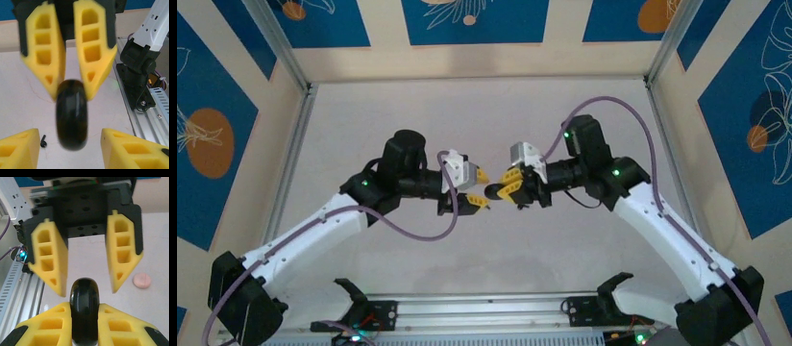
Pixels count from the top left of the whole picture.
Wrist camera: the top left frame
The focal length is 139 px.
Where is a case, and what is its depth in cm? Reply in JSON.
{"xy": [71, 120], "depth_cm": 7.6}
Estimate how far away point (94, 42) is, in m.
0.088
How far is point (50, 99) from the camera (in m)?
0.449
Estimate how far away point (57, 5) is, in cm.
11.3
